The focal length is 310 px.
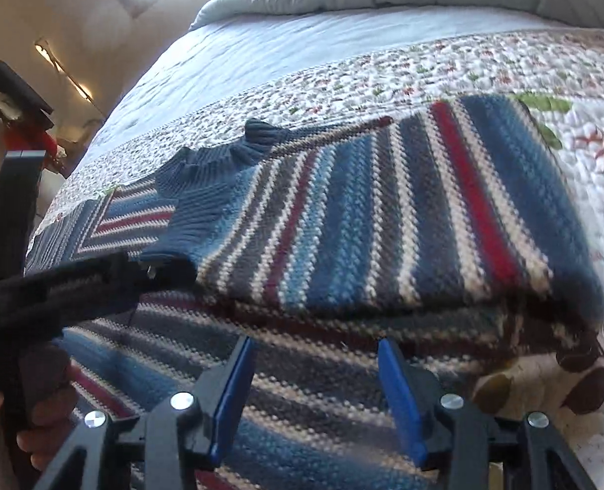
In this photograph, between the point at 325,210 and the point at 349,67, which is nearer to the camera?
the point at 325,210

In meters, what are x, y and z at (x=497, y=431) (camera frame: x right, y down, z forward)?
(0.053, 0.050, 0.059)

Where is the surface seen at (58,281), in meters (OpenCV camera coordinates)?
(-0.120, 0.015, 0.115)

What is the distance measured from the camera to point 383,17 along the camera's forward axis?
17.47 inches

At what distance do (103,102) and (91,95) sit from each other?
7.16 inches

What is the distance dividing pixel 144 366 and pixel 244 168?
200 mm

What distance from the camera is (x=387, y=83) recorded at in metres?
0.289

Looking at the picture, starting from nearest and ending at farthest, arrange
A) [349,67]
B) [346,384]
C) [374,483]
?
[374,483] < [346,384] < [349,67]

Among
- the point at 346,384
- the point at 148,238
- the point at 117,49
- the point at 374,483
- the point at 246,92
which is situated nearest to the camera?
the point at 374,483

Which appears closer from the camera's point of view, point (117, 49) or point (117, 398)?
point (117, 398)

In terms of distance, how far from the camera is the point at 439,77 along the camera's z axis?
0.256m

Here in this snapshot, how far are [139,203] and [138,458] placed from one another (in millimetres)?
358

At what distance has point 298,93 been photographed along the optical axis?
1.177ft

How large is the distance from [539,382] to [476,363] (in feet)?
0.116

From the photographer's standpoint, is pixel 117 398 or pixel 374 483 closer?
pixel 374 483

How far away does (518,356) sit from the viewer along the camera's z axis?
0.110 metres

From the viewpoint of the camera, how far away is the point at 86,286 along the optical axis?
12.3 centimetres

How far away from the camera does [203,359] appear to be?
0.584 ft

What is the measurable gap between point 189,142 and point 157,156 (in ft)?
0.264

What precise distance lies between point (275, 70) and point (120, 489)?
21.77 inches

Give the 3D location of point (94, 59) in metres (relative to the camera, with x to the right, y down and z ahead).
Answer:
(-1.740, -1.599, 1.775)

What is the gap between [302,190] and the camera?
199 mm

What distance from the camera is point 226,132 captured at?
383mm
